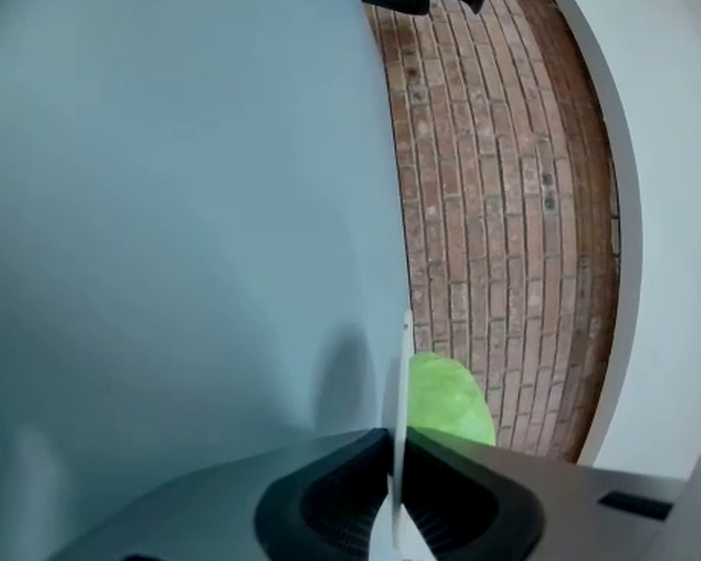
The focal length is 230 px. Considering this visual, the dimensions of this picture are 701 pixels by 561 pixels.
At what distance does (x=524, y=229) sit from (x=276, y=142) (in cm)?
66.9

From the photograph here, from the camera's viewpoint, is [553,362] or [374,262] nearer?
[374,262]

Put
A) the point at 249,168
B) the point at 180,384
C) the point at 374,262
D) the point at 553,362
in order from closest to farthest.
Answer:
the point at 180,384 → the point at 249,168 → the point at 374,262 → the point at 553,362

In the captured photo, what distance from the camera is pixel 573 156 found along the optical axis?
0.46 meters

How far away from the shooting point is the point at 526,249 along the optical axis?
1.771ft

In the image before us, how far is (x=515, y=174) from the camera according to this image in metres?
0.53

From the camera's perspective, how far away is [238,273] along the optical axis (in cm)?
10.0

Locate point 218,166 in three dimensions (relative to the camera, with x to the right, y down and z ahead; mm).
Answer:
(-56, -49, 91)

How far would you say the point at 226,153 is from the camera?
95 mm

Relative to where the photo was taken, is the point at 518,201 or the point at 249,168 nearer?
the point at 249,168

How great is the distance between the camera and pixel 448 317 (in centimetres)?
62.9

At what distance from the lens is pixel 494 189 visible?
556 mm

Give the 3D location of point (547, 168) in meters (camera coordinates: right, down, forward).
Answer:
(0.543, -0.351, 0.496)

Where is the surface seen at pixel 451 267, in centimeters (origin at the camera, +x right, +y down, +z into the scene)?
(28.5, -4.3, 61.4)

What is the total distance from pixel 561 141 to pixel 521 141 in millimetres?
133

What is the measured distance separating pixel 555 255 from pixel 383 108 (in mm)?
612

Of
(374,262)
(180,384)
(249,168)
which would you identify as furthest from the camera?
(374,262)

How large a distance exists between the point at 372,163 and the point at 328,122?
17.4 centimetres

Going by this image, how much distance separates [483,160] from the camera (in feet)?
1.83

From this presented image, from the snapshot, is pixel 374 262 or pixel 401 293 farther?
pixel 401 293

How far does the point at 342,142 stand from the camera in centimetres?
23.7

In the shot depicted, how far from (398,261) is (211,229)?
469 mm

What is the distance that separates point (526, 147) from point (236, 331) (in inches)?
31.46
